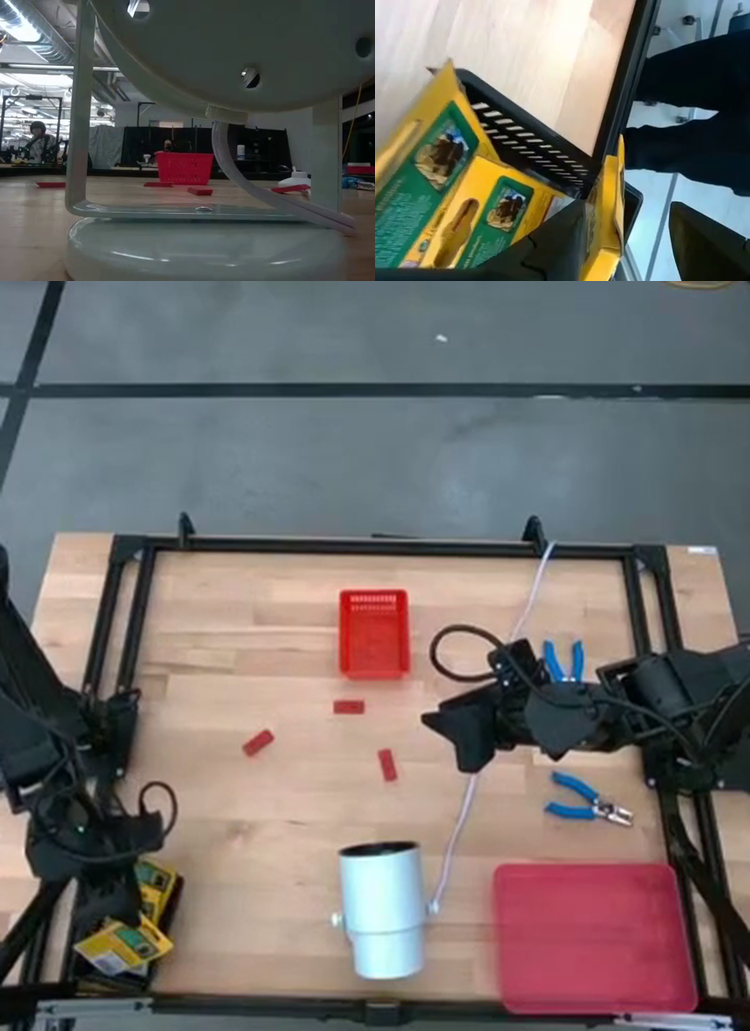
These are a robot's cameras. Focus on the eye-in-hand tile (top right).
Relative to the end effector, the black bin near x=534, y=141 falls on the left.
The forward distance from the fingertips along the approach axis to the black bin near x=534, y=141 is 59 mm.
